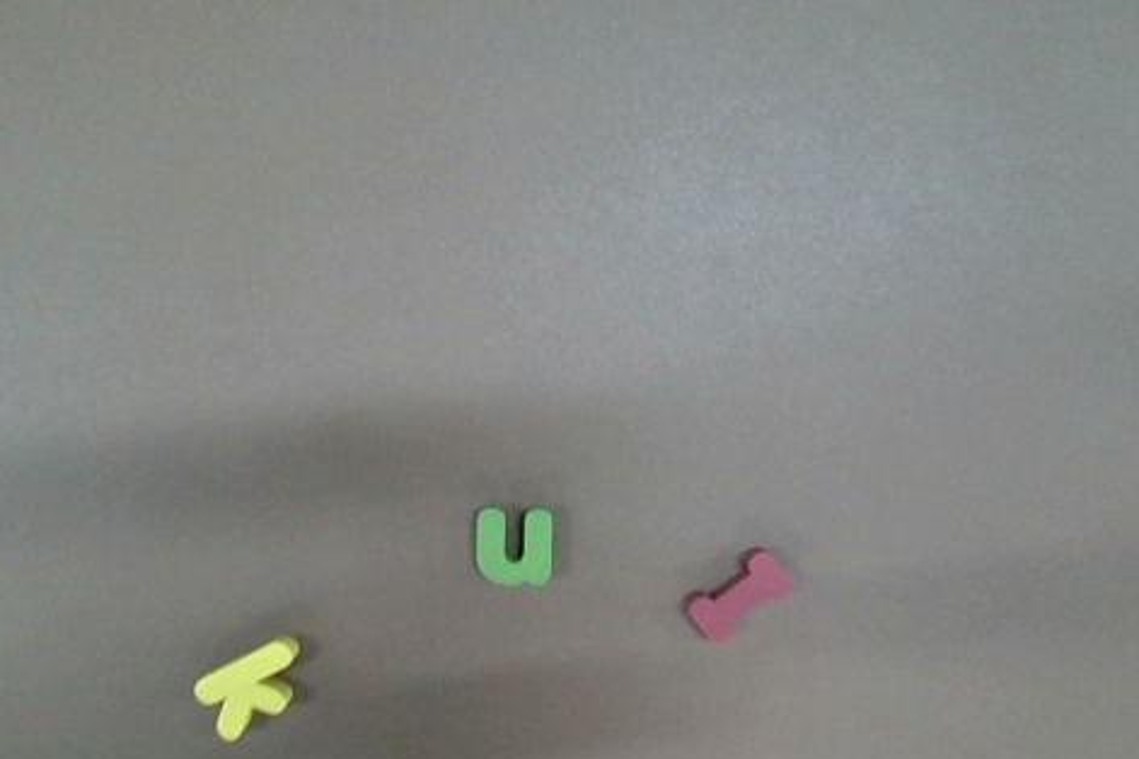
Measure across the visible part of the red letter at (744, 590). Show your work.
True size ≈ 3.3 cm
Edges: (696, 626), (779, 564)
Size in pixels = √((779 - 696)² + (626 - 564)²) = 104 px
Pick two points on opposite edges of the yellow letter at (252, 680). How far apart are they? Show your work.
True size ≈ 2.1 cm
Edges: (239, 657), (272, 713)
Size in pixels = √((272 - 239)² + (713 - 657)²) = 65 px
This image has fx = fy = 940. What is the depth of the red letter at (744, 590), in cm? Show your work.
Distance = focal length · true size / size in pixels = 940 · 3.3 / 104 = 29.8 cm
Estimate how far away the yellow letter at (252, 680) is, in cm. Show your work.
Distance = focal length · true size / size in pixels = 940 · 2.1 / 65 = 30.4 cm
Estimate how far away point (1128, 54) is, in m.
0.277
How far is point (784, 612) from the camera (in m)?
0.304
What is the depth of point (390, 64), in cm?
26.8
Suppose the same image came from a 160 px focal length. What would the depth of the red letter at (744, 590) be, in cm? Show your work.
Distance = focal length · true size / size in pixels = 160 · 3.3 / 104 = 5.1 cm
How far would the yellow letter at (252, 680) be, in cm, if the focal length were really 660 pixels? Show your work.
Distance = focal length · true size / size in pixels = 660 · 2.1 / 65 = 21.3 cm
